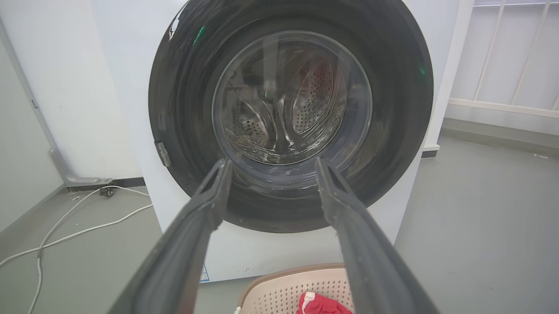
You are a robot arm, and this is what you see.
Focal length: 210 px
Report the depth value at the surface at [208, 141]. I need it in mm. 402
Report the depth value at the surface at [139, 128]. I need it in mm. 382
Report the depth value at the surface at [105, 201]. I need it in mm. 982
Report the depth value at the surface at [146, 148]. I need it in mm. 399
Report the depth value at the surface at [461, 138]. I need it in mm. 1463
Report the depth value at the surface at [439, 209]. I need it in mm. 851
